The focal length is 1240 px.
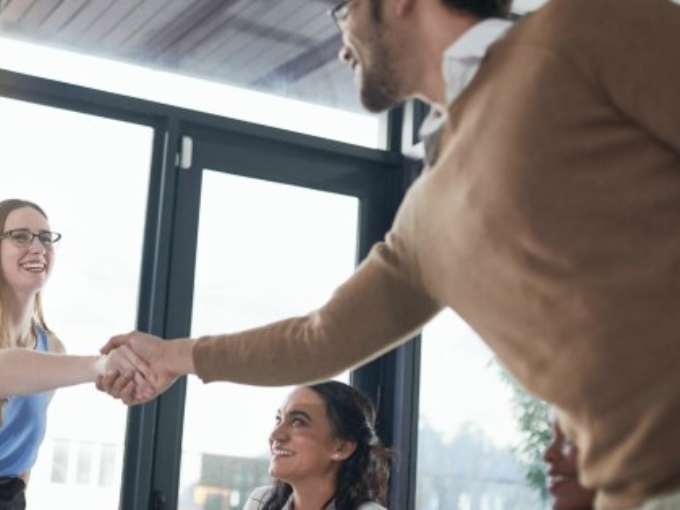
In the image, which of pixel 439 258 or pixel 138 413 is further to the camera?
pixel 138 413

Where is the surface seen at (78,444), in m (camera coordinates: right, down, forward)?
(-0.82, 0.59, 3.87)

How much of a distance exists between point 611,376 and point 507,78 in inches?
14.5

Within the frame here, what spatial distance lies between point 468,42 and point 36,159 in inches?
106

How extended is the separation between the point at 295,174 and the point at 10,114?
3.33 ft

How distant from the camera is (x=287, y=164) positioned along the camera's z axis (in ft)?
14.4

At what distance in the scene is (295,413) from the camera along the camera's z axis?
3.43 m

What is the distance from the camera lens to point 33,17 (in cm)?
404

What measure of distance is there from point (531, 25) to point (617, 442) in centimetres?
47

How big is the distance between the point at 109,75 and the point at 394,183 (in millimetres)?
1127

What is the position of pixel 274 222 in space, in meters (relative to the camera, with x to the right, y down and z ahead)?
(-0.23, -0.11, 4.37)

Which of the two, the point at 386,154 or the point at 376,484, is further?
the point at 386,154

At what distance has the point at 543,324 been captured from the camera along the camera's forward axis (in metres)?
1.27

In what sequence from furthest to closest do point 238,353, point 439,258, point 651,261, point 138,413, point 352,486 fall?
point 138,413
point 352,486
point 238,353
point 439,258
point 651,261

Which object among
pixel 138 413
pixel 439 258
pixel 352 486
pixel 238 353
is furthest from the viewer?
pixel 138 413

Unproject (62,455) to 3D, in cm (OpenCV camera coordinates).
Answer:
(-86, 62, 384)

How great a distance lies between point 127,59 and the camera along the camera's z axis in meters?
4.17

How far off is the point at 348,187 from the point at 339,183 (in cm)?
4

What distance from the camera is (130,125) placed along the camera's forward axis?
4.13 m

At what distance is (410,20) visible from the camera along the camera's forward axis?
163 centimetres

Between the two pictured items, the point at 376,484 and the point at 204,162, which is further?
the point at 204,162

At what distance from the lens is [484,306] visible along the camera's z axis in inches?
54.2

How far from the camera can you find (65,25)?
13.4ft
